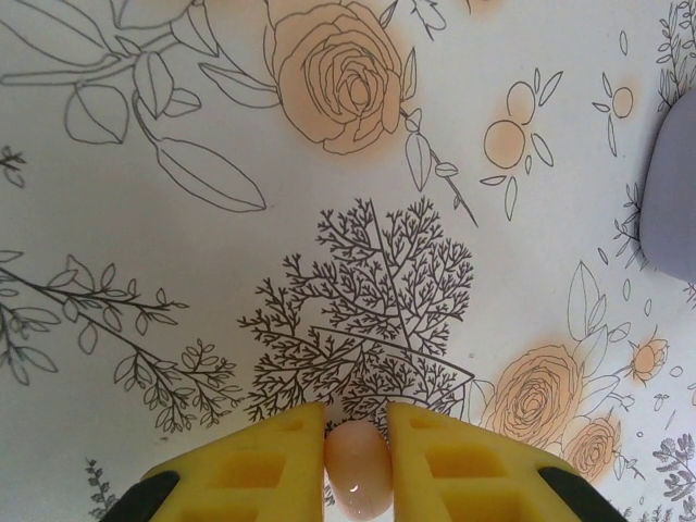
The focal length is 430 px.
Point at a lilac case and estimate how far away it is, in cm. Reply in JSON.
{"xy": [668, 212], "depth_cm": 11.6}
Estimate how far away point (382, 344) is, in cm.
9.7
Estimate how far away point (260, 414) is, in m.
0.09
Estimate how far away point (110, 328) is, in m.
0.07
